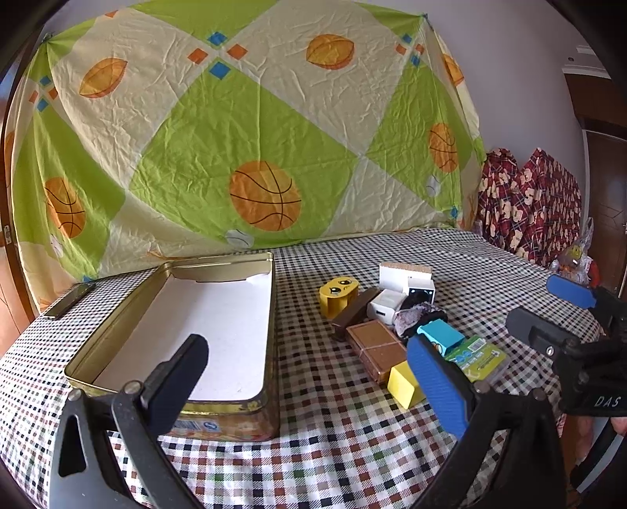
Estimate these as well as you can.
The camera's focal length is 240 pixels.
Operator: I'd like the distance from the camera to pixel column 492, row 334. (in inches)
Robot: roughly 8.4 in
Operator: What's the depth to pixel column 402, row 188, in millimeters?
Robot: roughly 579 mm
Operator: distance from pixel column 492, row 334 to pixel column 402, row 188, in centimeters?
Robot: roughly 46.9 cm
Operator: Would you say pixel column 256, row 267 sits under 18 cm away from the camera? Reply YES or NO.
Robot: NO
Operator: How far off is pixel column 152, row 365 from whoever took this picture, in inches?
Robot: roughly 7.7 in
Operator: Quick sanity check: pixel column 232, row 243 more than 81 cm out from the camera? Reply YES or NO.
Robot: NO
